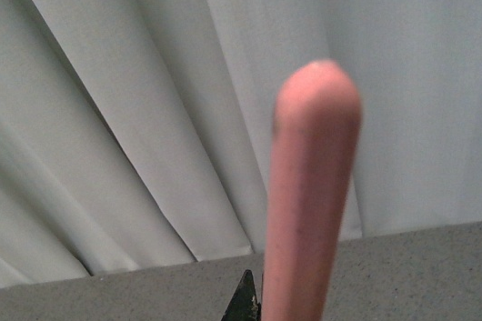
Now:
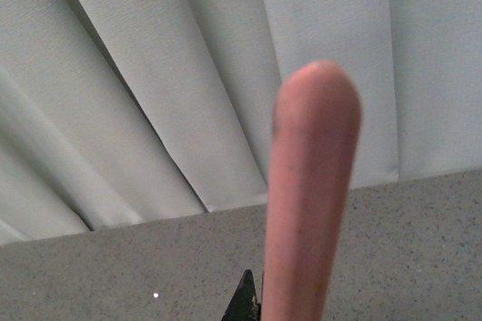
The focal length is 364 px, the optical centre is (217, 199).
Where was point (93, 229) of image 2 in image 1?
[93, 274]
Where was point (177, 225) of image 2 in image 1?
[169, 273]
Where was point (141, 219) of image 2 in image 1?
[137, 266]
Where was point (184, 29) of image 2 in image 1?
[176, 120]
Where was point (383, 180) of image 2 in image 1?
[348, 236]
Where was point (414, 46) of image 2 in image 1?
[364, 132]
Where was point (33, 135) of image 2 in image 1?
[44, 194]
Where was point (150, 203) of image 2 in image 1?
[145, 252]
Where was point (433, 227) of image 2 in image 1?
[388, 280]
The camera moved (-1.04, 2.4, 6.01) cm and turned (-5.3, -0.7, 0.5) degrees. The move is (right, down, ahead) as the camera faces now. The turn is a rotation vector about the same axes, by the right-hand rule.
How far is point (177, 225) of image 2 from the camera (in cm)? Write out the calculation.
Match in image 1: (169, 273)
Lens distortion: small
Without the rotation = (169, 273) rotated by (5.3, 0.7, -0.5) degrees = (175, 239)
Parallax in y = 239 − 225 = 14 px
Pixels from centre = 239 − 199 = 40 px
Depth = (focal length × move down − pixels from centre × move ahead) / parallax = (364 × 2.4 − 40 × 6.01) / 14 = (873.6 − 240.4) / 14 = 633.2 / 14 = 45.2 cm
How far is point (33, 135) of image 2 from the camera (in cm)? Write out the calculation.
Match in image 1: (44, 194)
Lens distortion: small
Without the rotation = (44, 194) rotated by (5.3, 0.7, -0.5) degrees = (48, 162)
Parallax in y = 162 − 135 = 27 px
Pixels from centre = 162 − 199 = -37 px
Depth = (focal length × move down − pixels from centre × move ahead) / parallax = (364 × 2.4 − (-37) × 6.01) / 27 = (873.6 − (-222.37)) / 27 = 1095.97 / 27 = 40.6 cm
